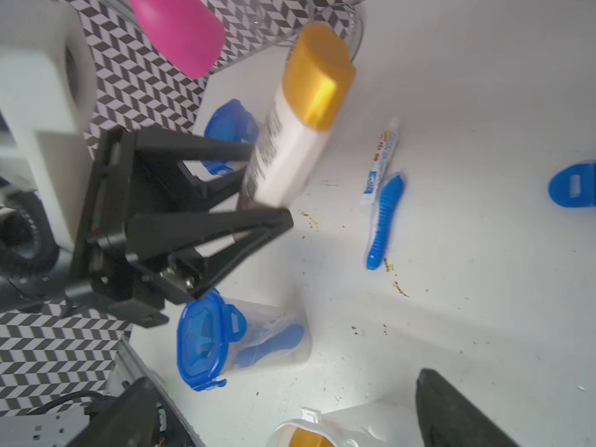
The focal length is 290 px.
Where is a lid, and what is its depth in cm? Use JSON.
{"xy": [213, 322], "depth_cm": 26.9}
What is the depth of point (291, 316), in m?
0.37
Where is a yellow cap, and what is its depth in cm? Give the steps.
Pixel: (318, 76)
Edge pixels: (300, 119), (335, 33)
Size in pixels = √((335 - 300)² + (119 - 33)²) = 93 px
True size ≈ 3.4 cm
Depth = focal length · true size / size in pixels = 290 · 3.4 / 93 = 10.6 cm
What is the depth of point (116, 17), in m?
0.65
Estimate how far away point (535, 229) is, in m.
0.24
